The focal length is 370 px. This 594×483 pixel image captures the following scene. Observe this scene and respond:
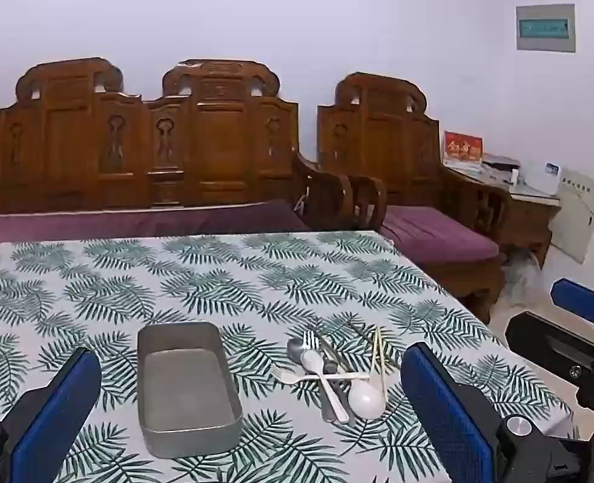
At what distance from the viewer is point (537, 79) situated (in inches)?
67.85

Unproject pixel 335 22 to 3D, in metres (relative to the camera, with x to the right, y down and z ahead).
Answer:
(0.217, -1.062, 1.593)

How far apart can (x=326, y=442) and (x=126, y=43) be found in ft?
5.46

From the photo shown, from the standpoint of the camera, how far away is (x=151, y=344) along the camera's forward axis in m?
0.53

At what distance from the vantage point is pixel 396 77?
1.77 metres

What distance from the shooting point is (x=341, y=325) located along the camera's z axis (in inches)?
26.51

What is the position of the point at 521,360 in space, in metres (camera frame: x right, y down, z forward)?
(0.436, 0.223, 0.595)

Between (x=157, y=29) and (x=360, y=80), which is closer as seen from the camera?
(x=157, y=29)

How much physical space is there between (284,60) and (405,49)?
2.206ft

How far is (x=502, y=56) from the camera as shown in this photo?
6.243 ft

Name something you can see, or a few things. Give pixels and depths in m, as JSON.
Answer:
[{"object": "empty grey metal tray", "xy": [186, 393], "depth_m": 0.470}, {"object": "leaf-print tablecloth", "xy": [107, 293], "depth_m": 0.677}]

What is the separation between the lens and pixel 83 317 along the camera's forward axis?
0.59m

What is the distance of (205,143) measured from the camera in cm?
156.1

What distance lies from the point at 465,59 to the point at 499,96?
13.98 inches

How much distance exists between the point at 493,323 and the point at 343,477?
5.160ft

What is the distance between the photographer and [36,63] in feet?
4.09

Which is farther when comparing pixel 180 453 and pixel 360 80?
pixel 360 80

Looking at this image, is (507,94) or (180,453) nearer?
(180,453)
